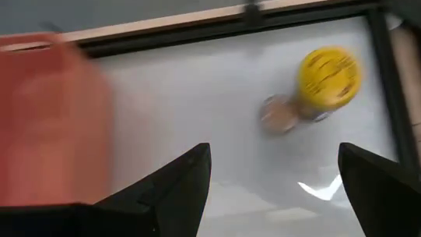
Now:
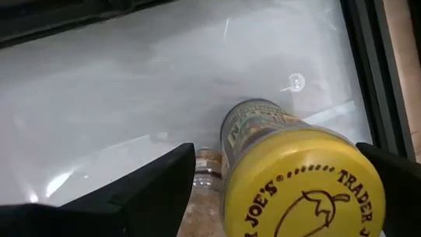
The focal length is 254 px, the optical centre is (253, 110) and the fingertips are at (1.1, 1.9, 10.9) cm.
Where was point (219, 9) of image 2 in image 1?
[304, 34]
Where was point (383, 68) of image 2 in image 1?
[396, 78]
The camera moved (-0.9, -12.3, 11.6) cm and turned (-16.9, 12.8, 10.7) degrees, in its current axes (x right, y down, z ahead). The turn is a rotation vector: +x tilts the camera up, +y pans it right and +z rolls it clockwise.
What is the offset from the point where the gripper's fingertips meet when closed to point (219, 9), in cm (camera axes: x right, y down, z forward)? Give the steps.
Match in image 1: (304, 34)
Lens distortion: small
Without the rotation = (304, 34) rotated by (16.9, -12.8, -10.7) degrees = (225, -61)
Shift in y = -61 - 9 = -70 px
Pixels from centre = -61 - 110 = -171 px
Depth = (focal length × move down - pixels from centre × move ahead) / shift = (254 × (-12.3) - (-171) × 11.6) / (-70) = (-3124.2 - (-1983.6)) / (-70) = -1140.6 / (-70) = 16.3 cm
Right of the camera = (x - centre x) × depth / focal length = (219 - 253) × 16.3 / 254 = -2.2 cm
Down from the camera = (y - centre y) × depth / focal length = (9 - 110) × 16.3 / 254 = -6.5 cm
From the fingertips = (right, down, depth) - fingertips = (-2.2, -6.5, 16.3) - (1.1, 1.9, 10.9) = (-3.3, -8.4, 5.4) cm
Between the fingers? no
